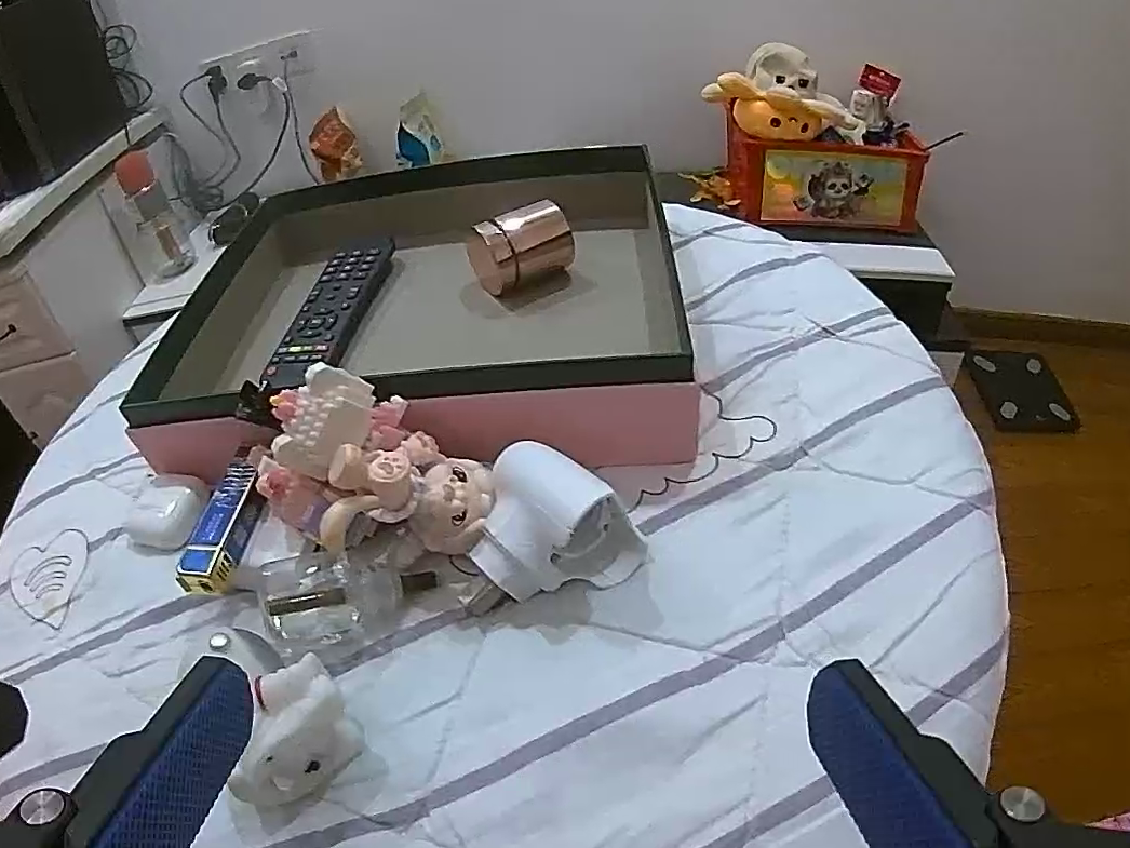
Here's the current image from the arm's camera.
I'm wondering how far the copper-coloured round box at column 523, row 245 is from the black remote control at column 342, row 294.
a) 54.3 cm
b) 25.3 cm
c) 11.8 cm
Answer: c
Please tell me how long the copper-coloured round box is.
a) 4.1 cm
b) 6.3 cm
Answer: b
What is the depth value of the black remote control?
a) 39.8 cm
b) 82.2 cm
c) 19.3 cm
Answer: a
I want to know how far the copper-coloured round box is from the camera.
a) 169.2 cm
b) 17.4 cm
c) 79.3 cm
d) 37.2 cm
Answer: d
